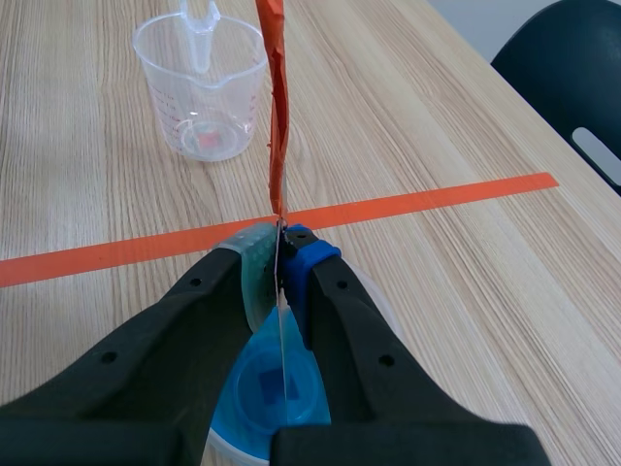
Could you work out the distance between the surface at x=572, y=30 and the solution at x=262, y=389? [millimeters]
around 645 millimeters
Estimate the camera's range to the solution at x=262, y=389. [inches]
around 8.1 inches
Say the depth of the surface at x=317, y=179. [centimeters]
around 32.7 centimeters
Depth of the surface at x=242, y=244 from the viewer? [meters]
around 0.105 meters
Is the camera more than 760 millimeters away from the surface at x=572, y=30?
nope
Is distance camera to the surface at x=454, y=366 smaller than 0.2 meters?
nope
